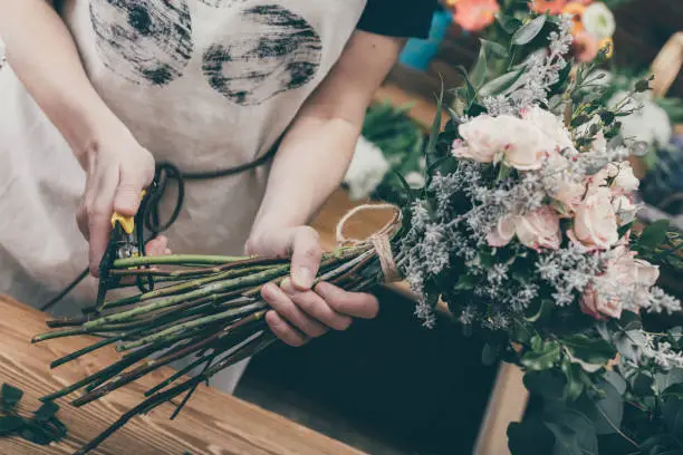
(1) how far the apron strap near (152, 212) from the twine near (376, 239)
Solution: 33.8 cm
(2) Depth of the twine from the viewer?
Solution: 108.9 cm
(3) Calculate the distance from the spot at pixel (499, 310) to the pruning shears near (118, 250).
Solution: 44.0 cm
